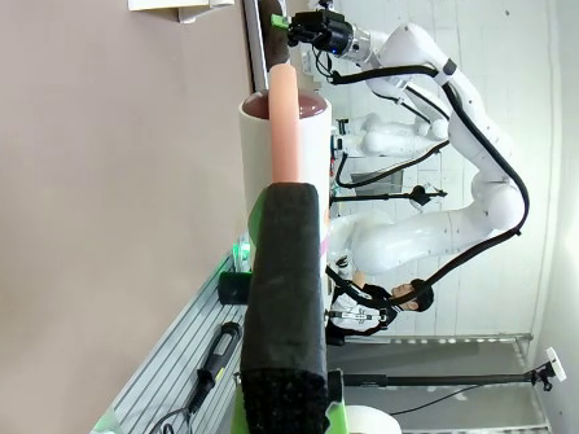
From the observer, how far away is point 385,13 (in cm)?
349.7

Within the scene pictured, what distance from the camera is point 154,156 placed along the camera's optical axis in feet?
1.556

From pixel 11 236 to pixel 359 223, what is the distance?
975 millimetres

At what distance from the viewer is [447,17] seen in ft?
11.140

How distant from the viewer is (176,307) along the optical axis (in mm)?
510

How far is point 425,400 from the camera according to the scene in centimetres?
354.2

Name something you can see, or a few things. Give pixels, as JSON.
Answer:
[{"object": "black-sleeved rod", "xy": [283, 288]}]

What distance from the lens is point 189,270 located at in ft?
1.799

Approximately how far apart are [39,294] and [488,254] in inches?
162.29

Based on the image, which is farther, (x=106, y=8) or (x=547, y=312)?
(x=547, y=312)

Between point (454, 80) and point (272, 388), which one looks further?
point (454, 80)

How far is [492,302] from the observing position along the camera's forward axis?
405.4 cm

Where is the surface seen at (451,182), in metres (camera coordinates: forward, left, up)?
(3.727, -1.336, 0.302)

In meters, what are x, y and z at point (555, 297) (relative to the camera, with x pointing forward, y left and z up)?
(3.510, -2.261, -0.629)

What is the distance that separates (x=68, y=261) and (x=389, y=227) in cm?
88.7

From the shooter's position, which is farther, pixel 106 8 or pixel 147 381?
pixel 147 381

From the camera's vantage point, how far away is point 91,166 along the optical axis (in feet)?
1.182

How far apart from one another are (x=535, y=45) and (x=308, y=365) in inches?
158.07
